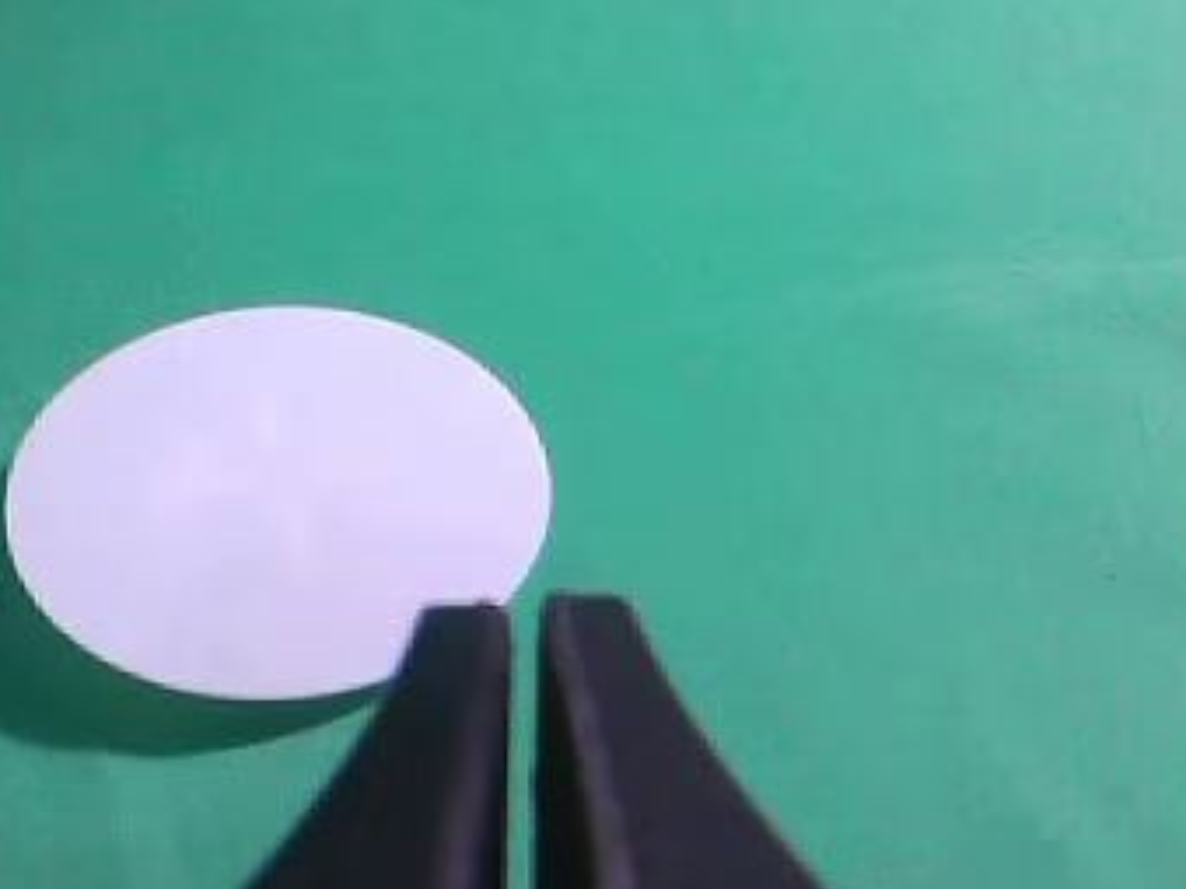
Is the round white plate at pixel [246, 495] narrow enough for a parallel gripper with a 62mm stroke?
no
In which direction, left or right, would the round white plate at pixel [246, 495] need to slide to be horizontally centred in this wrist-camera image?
right
